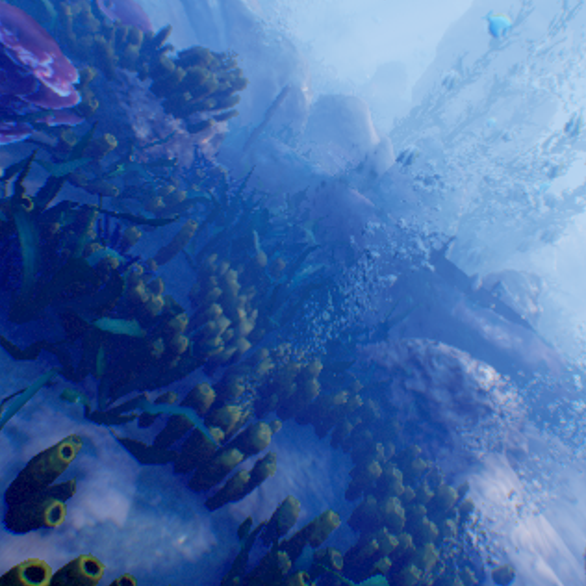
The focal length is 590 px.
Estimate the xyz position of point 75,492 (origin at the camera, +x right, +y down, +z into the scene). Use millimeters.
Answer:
(-1286, 1148, 4069)

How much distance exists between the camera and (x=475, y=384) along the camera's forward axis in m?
7.37

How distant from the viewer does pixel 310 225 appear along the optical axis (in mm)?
8363

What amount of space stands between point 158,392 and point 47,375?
140cm

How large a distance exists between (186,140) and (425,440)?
487cm

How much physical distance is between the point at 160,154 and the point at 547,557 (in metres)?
6.70

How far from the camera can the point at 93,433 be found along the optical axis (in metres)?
4.69

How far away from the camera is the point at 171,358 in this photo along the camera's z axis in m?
5.09

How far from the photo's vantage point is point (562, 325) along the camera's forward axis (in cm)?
2040

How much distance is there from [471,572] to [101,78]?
20.9 ft

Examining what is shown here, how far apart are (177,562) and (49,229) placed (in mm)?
2645

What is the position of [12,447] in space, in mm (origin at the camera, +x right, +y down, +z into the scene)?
(-1719, 904, 4183)

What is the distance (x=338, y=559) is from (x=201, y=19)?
11.6 m

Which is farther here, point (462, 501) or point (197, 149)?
point (197, 149)

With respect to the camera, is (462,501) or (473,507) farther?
(473,507)

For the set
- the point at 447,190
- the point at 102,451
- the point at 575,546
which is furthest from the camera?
the point at 447,190

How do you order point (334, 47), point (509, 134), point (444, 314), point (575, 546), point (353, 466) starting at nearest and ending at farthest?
point (353, 466) < point (575, 546) < point (444, 314) < point (509, 134) < point (334, 47)

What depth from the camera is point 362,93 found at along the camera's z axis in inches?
1285

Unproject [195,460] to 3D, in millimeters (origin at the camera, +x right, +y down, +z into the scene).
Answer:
(-703, 1213, 4949)

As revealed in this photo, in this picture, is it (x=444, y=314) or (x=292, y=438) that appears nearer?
(x=292, y=438)

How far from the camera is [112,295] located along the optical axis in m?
4.61

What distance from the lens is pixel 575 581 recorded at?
7.38 meters

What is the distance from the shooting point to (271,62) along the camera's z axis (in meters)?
12.8
